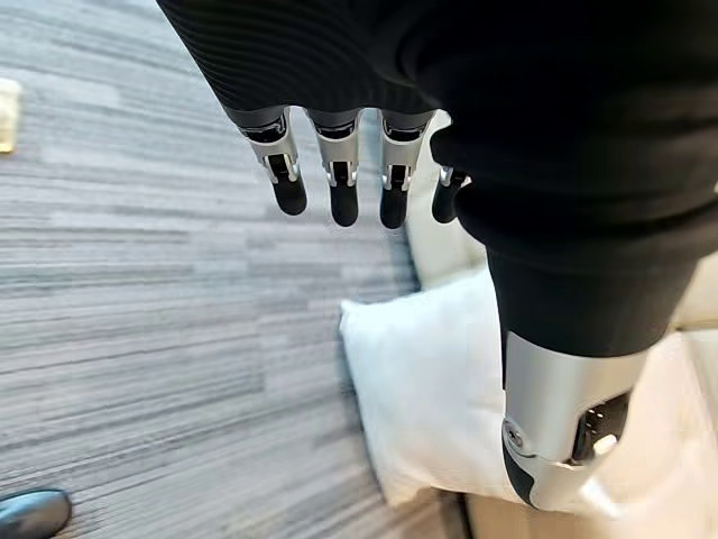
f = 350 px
Q1. How far from the camera would you say the surface at (331, 459) is? Reply in plain English.
A1. I'd estimate 0.667 metres.

Q2. How far from the camera would you say the surface at (379, 84) is? Reply in plain English.
A2. I'd estimate 0.079 metres.

Q3. How far from the camera would you say the surface at (165, 297) is? Reply in plain English.
A3. I'd estimate 0.563 metres.

Q4. How far from the camera would you say the surface at (327, 392) is? Reply in plain English.
A4. I'd estimate 0.691 metres.

Q5. How far from the camera would you say the surface at (43, 336) is? Reply in plain English.
A5. I'd estimate 0.471 metres.

Q6. How far from the camera would you say the surface at (359, 309) is? Reply in plain English.
A6. I'd estimate 0.719 metres.

